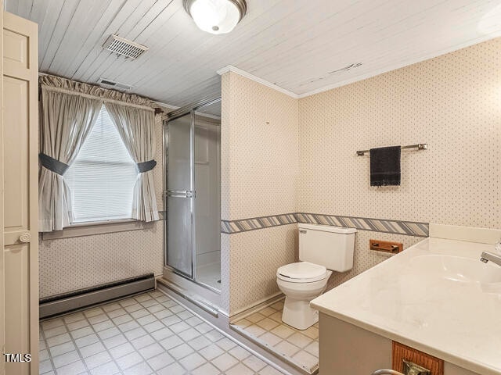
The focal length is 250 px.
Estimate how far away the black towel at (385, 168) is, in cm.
214.1
